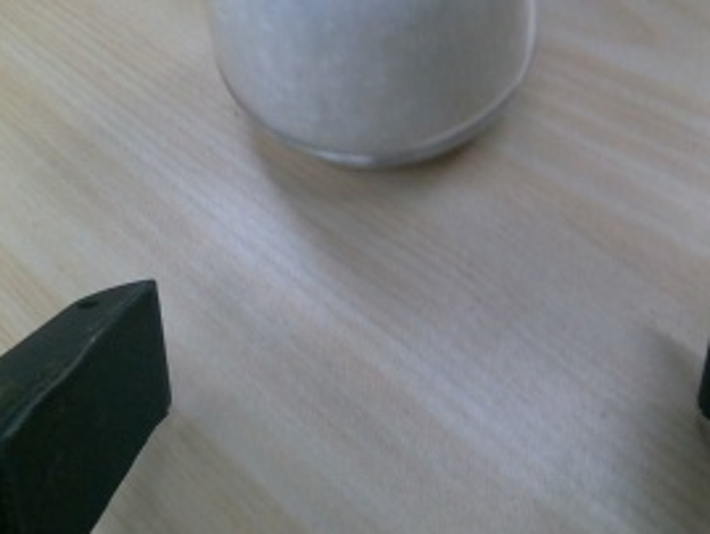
Input: Work out how far the spot at pixel (642,117) is from the spot at pixel (706,165). (in m)
Output: Approximately 0.022 m.
Input: Need depth of the white jar located at (378,38) from the camera. (in m)
Output: 0.118 m from the camera.
Input: Quick one: how much further out is the spot at pixel (262,231) than the spot at pixel (444,363) (m)?
Output: My estimate is 0.020 m.
